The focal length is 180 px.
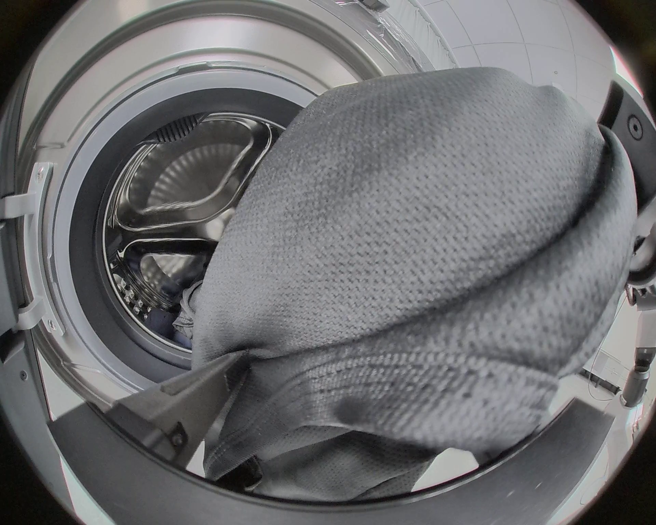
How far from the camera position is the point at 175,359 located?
0.154m

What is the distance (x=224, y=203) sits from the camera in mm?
325

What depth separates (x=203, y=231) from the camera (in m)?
0.327

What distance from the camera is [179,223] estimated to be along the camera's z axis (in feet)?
0.965

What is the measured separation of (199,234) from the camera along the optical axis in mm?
324

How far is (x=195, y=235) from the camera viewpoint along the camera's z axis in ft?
1.055

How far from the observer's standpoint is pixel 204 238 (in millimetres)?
333

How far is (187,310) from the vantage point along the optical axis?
0.223 meters
